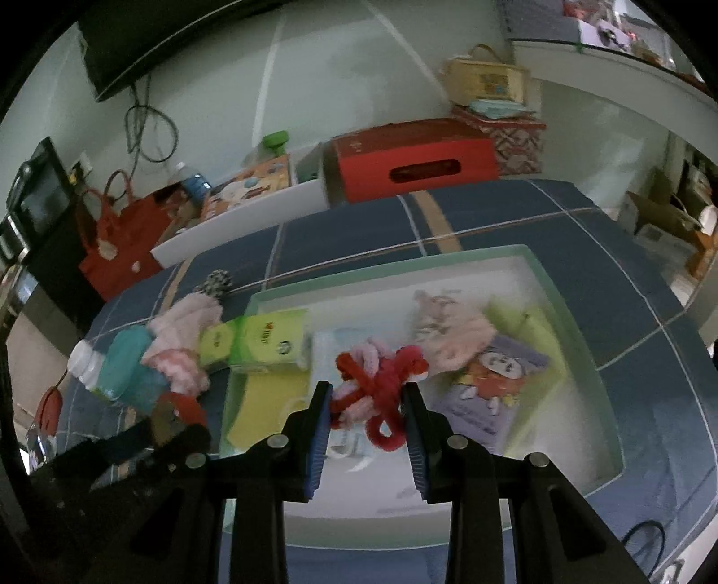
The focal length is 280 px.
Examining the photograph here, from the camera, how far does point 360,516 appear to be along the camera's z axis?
0.526 feet

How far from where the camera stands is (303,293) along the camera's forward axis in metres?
0.285

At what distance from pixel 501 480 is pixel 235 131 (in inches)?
33.43

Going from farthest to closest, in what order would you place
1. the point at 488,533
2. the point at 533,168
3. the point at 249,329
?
the point at 533,168, the point at 249,329, the point at 488,533

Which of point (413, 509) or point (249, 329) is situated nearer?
point (413, 509)

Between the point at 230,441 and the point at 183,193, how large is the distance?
75.3 centimetres

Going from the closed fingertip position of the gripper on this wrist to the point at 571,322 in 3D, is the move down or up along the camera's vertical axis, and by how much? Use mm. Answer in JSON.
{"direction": "up", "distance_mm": 31}

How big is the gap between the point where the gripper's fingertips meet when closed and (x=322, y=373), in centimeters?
7.0

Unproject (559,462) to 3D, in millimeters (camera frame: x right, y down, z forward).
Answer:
(146, 108, 146)

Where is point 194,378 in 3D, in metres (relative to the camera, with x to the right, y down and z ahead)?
(-0.171, 0.062, 0.237)

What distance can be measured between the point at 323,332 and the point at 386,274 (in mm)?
105

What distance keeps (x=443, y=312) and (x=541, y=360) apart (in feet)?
0.285

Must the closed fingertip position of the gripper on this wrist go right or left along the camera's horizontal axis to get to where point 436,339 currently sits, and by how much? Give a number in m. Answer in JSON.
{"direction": "right", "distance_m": 0.043}

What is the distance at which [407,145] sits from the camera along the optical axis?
0.465 meters

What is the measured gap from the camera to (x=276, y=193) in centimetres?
44.9

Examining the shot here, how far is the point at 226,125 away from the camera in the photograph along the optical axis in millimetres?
552

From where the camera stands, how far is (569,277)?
0.788 feet

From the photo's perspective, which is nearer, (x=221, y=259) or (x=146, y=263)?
(x=221, y=259)

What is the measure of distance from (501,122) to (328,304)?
0.582 metres

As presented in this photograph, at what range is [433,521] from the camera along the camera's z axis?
0.485 feet

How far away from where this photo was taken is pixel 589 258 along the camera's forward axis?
0.247m

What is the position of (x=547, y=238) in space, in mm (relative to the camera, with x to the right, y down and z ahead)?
(232, -99, 285)

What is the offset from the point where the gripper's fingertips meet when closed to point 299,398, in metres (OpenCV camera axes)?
(-0.047, 0.022, 0.060)

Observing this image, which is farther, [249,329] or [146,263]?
[146,263]

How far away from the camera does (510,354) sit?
179 millimetres

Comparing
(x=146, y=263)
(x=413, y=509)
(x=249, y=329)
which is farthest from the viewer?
(x=146, y=263)

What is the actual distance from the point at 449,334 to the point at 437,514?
0.415 feet
